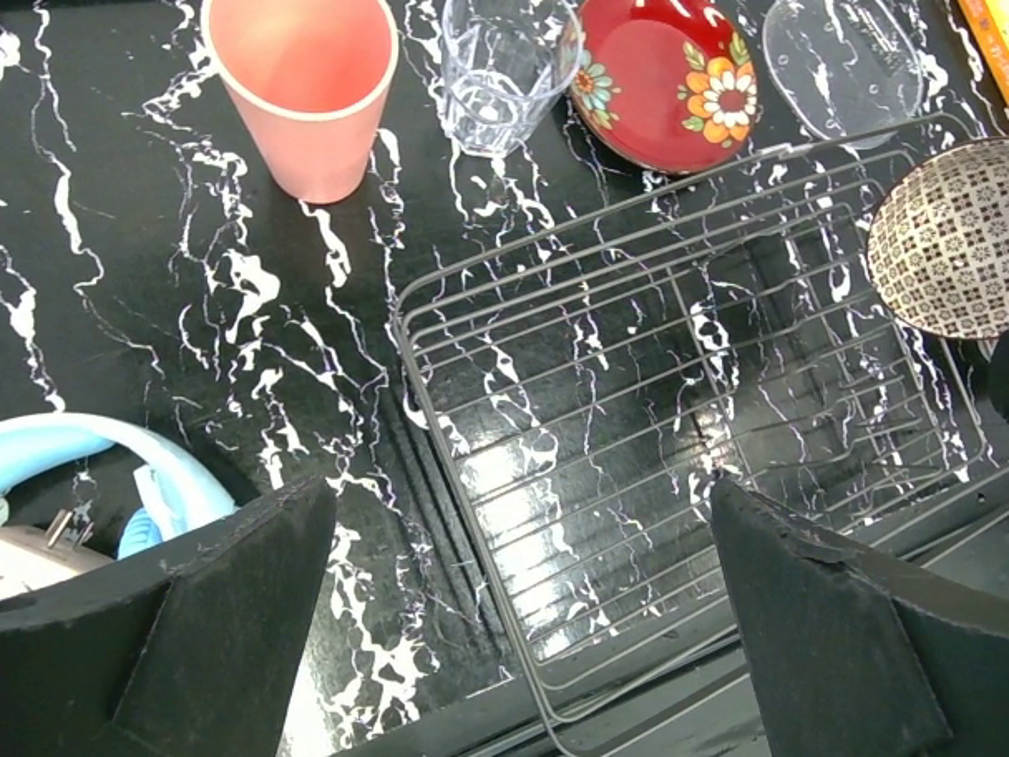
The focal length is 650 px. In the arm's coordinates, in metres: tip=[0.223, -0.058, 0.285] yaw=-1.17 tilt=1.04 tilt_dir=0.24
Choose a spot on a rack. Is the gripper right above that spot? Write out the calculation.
Rack: pixel (691, 332)
Where the gripper would land: (416, 492)
Error right in the picture ≈ 0.196 m
Error up in the picture ≈ 0.118 m
Picture right, in the arm's axes = (cos(yaw), sin(yaw)) = (cos(-1.17), sin(-1.17)) = (0.390, -0.921)
Picture up, in the arm's axes = (-sin(yaw), cos(yaw)) = (0.921, 0.390)
Move = error right * picture right + error up * picture up = 0.196 * (0.390, -0.921) + 0.118 * (0.921, 0.390) = (0.185, -0.134) m
Target = tip + move = (0.223, -0.058) + (0.185, -0.134) = (0.408, -0.192) m
Length of the move = sqrt(0.185^2 + (-0.134)^2) = 0.228 m
Lined up (within 0.02 m)? 0.228 >= 0.02, so no
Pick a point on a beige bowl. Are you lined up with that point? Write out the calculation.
Beige bowl: pixel (956, 249)
Where the gripper would land: (416, 492)
Error right in the picture ≈ 0.289 m
Error up in the picture ≈ 0.139 m
Picture right, in the arm's axes = (cos(yaw), sin(yaw)) = (cos(-1.17), sin(-1.17)) = (0.390, -0.921)
Picture up, in the arm's axes = (-sin(yaw), cos(yaw)) = (0.921, 0.390)
Move = error right * picture right + error up * picture up = 0.289 * (0.390, -0.921) + 0.139 * (0.921, 0.390) = (0.241, -0.212) m
Target = tip + move = (0.223, -0.058) + (0.241, -0.212) = (0.464, -0.270) m
Length of the move = sqrt(0.241^2 + (-0.212)^2) = 0.321 m
Lined up (within 0.02 m)? 0.321 >= 0.02, so no
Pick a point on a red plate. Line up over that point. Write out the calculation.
Red plate: pixel (666, 80)
Where the gripper would land: (416, 492)
Error right in the picture ≈ 0.176 m
Error up in the picture ≈ 0.313 m
Picture right, in the arm's axes = (cos(yaw), sin(yaw)) = (cos(-1.17), sin(-1.17)) = (0.390, -0.921)
Picture up, in the arm's axes = (-sin(yaw), cos(yaw)) = (0.921, 0.390)
Move = error right * picture right + error up * picture up = 0.176 * (0.390, -0.921) + 0.313 * (0.921, 0.390) = (0.357, -0.040) m
Target = tip + move = (0.223, -0.058) + (0.357, -0.040) = (0.580, -0.098) m
Length of the move = sqrt(0.357^2 + (-0.040)^2) = 0.359 m
Lined up before the move (within 0.02 m)? 0.359 >= 0.02, so no
